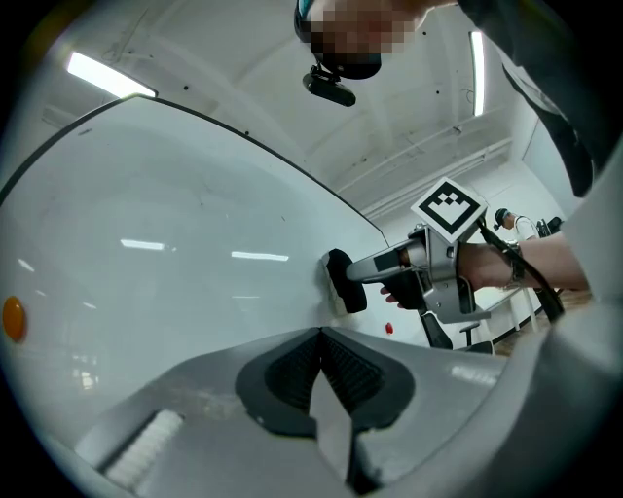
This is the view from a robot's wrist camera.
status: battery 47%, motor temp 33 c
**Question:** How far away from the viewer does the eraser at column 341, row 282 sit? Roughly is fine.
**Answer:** 22 centimeters

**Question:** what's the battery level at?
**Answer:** the battery is at 47%.

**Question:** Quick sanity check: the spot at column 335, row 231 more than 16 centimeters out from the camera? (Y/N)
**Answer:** Y

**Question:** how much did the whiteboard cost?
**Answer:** i can't tell what it cost from a photo.

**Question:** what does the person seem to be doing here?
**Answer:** it looks like they're wiping a whiteboard using a hand-held gripper.

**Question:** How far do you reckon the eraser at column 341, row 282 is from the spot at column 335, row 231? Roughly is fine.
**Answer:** 19 centimeters

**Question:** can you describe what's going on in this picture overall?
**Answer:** it's a wide fisheye view of a bright room with a big glossy whiteboard on the left. a person with a blurred face leans in from the top right, and a hand-held gripper with a black and white square marker on it is up against the board. more dark gripper fingers show at the bottom, and someone else is in the background on the right.

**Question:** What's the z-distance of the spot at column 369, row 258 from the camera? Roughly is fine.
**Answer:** 18 centimeters

